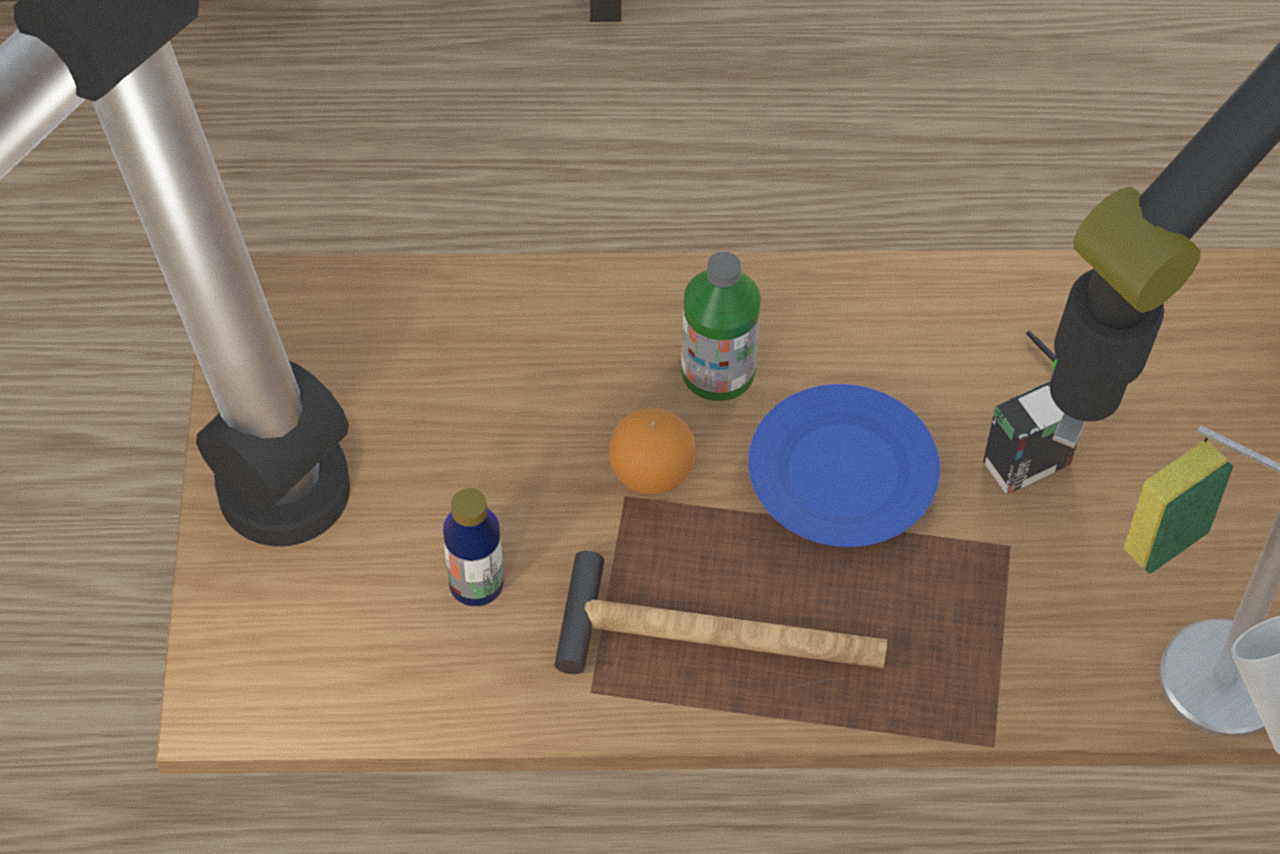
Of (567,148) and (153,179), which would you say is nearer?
(153,179)

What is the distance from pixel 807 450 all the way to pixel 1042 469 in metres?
0.214

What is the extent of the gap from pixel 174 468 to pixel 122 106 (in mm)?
1489

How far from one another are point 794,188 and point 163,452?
0.943m

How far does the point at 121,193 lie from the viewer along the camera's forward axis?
3625mm

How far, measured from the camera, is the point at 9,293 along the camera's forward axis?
353.1 cm

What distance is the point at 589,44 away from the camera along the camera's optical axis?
12.396ft

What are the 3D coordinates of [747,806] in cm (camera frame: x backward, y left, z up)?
(-313.0, -12.9, -45.5)

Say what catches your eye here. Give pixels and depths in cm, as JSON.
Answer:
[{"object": "box", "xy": [1024, 439], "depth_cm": 229.9}, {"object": "hammer", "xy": [690, 627], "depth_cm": 227.0}]

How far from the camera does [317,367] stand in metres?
2.444

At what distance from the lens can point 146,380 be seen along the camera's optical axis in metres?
3.456

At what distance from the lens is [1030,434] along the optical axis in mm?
2298

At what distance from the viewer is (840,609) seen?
230.8cm

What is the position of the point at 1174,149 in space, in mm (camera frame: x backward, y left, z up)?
(-3681, -754, 391)

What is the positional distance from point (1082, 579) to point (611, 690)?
17.08 inches

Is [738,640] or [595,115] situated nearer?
[738,640]

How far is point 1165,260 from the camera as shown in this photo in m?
1.874

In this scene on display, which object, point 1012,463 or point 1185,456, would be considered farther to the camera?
point 1012,463
